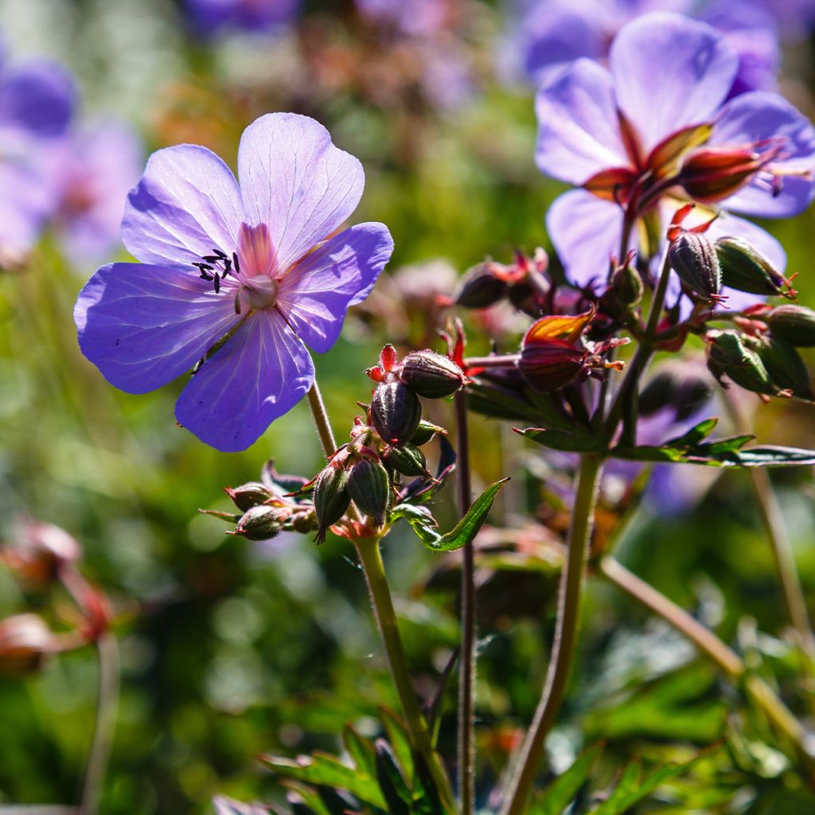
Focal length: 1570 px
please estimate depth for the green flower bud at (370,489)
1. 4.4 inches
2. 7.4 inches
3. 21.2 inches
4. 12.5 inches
2
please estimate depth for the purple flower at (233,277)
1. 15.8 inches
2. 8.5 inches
2
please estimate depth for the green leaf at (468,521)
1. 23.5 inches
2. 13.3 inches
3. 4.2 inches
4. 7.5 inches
4
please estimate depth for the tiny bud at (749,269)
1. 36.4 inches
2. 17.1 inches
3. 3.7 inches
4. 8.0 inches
4
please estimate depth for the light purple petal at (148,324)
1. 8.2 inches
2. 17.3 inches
1
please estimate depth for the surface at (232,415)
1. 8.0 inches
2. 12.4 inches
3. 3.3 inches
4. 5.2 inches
1
